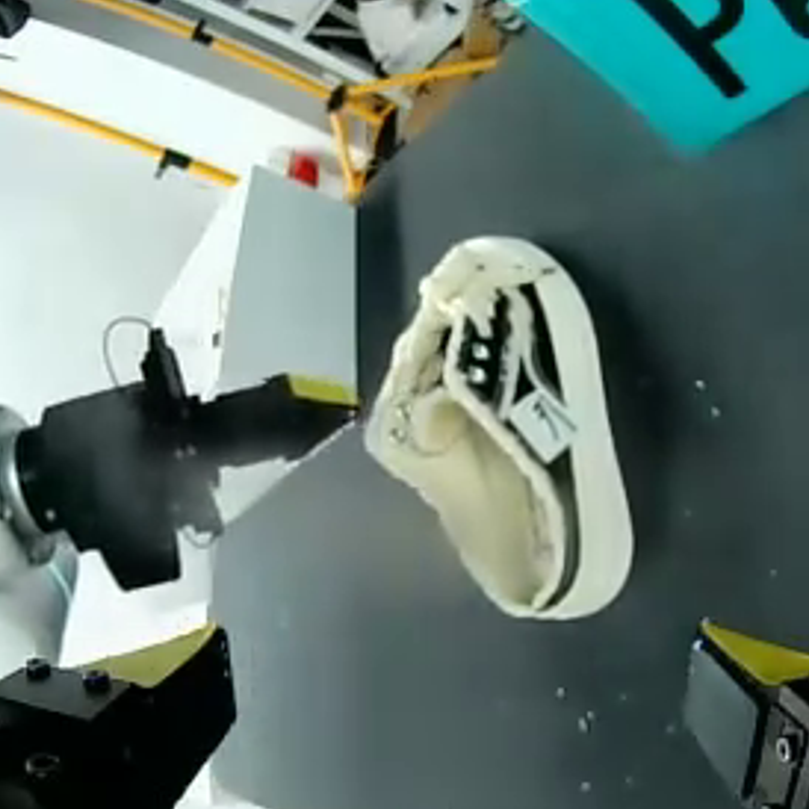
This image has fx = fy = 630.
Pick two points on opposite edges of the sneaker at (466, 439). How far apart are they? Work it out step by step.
True size ≈ 12.8 cm
Edges: (379, 457), (605, 413)
Size in the image = √((605 - 379)² + (457 - 413)²) = 230 px
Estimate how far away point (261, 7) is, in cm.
184.5
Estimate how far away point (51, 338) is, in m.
1.50
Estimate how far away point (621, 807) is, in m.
0.28
